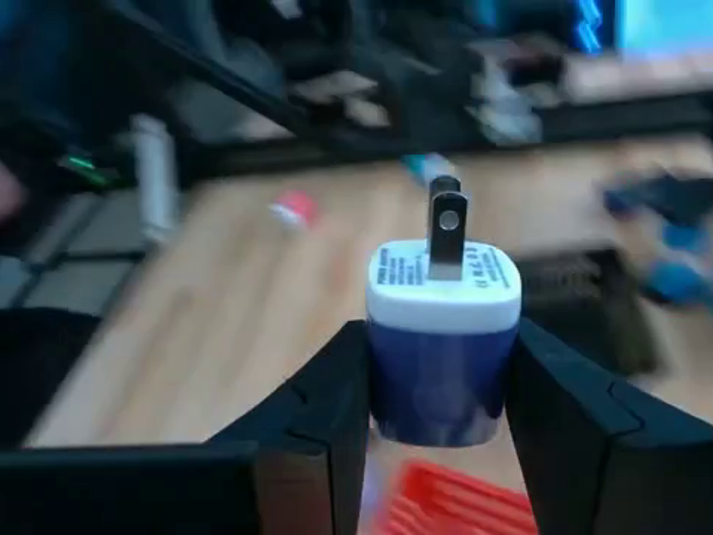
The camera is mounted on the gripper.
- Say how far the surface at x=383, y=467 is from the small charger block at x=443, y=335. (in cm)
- 28.8 cm
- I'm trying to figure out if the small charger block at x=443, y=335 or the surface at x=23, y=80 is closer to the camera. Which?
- the small charger block at x=443, y=335
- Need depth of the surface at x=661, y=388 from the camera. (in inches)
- 12.5 in
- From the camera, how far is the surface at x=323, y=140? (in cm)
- 60.7 cm
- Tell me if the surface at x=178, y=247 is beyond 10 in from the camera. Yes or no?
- yes
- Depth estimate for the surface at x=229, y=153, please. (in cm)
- 68.8 cm
